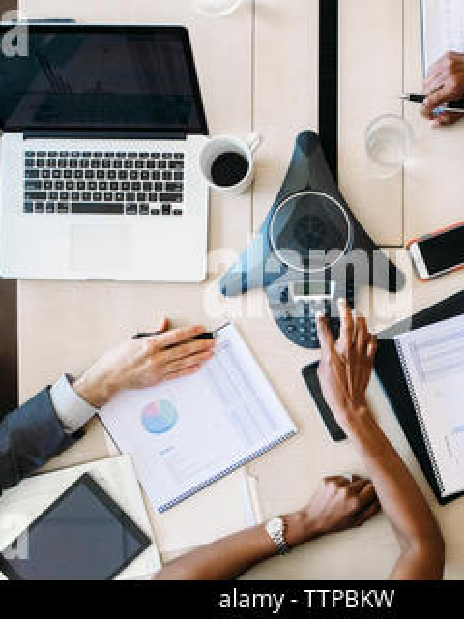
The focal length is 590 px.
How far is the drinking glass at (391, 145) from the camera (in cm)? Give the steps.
Endpoints: (387, 113), (387, 177)
Physical span ~ 10.7 cm
Span in the image = 177 - 113 = 64 px
Distance from the camera = focal length * physical span / span in the image = 590 * 10.7 / 64 = 98.6 cm
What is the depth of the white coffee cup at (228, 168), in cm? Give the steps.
Endpoints: (199, 163), (254, 163)
Physical span ~ 8.6 cm
Span in the image = 254 - 199 = 55 px
Distance from the camera = focal length * physical span / span in the image = 590 * 8.6 / 55 = 92.3 cm
